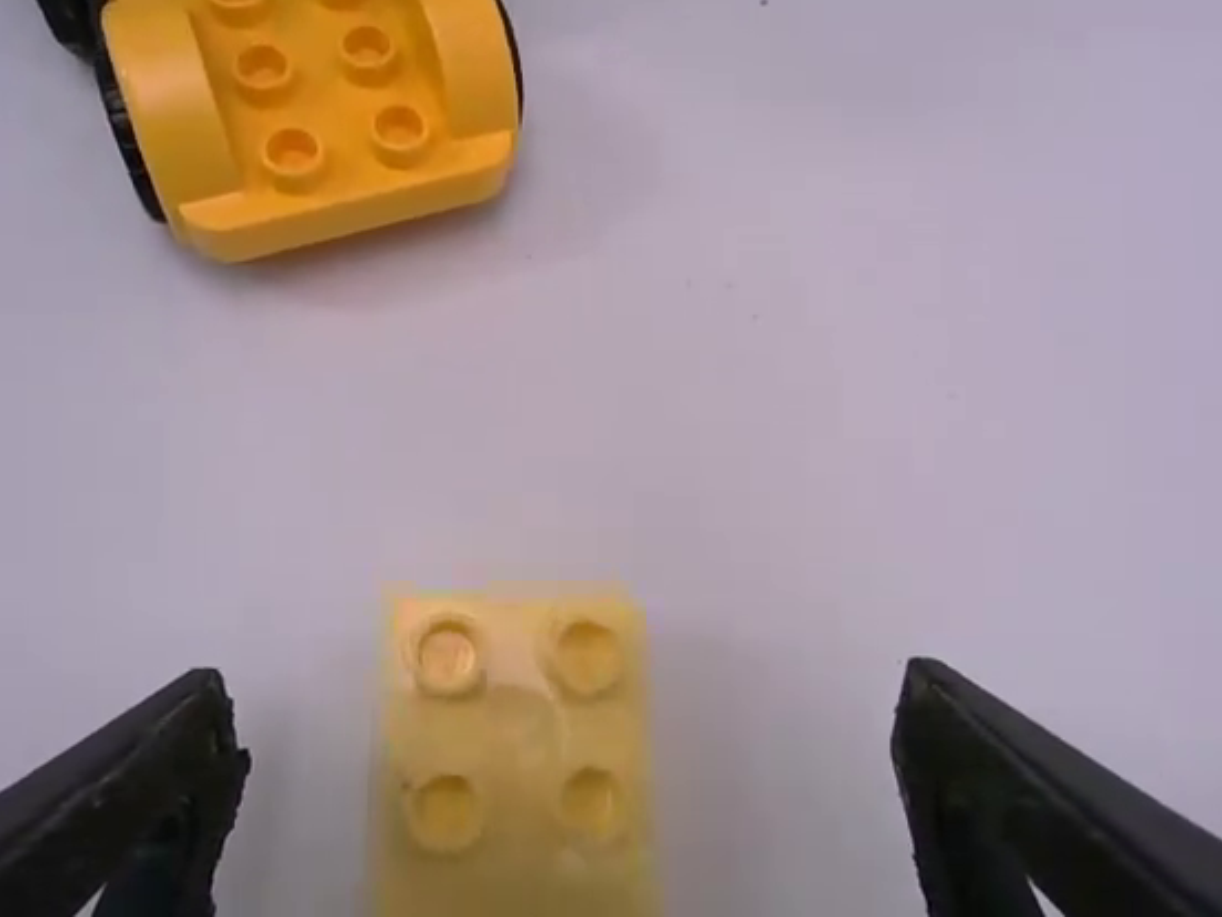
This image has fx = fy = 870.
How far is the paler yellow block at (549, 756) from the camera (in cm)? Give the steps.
Actual span ≈ 3.1 cm
Edge pixels: (375, 756), (647, 756)
Span in the image = 647 - 375 = 272 px
Depth = focal length × actual span / span in the image = 870 × 3.1 / 272 = 9.9 cm
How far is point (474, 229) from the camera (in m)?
0.153
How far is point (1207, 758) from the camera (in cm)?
13.2
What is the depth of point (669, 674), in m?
0.127
